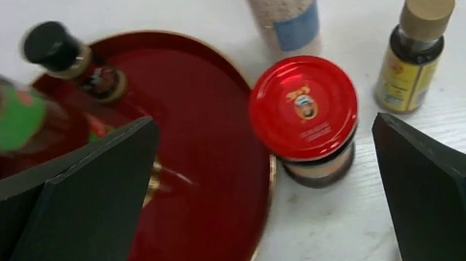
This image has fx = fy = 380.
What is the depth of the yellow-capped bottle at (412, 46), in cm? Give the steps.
True size ≈ 3.6 cm
Edge pixels: (389, 38), (439, 56)
Size in pixels = √((439 - 389)² + (56 - 38)²) = 53 px
Depth = focal length · true size / size in pixels = 380 · 3.6 / 53 = 25.8 cm
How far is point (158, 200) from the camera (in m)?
0.351
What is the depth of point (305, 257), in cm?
31.4
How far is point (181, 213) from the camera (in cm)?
34.2
